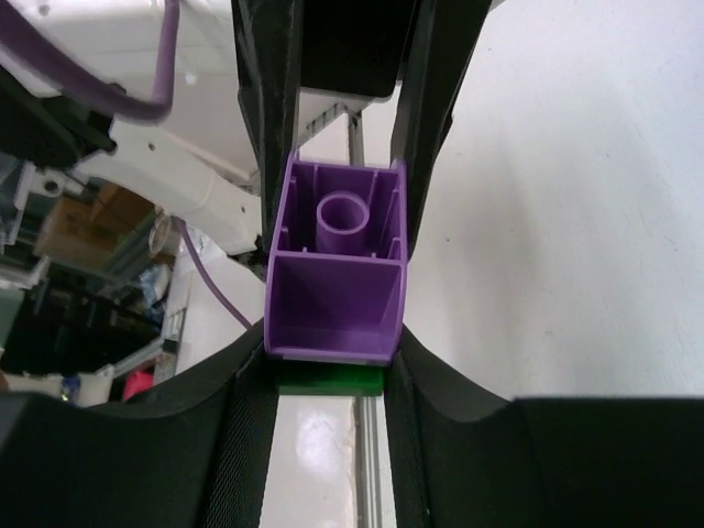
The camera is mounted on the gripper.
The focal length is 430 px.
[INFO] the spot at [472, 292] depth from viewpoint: 44.6 centimetres.
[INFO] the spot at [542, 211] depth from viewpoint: 42.1 centimetres.
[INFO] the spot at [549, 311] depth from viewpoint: 38.2 centimetres.
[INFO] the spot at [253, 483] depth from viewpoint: 9.7 centimetres.
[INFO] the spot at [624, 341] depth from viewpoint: 33.3 centimetres.
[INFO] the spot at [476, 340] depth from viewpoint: 42.3 centimetres.
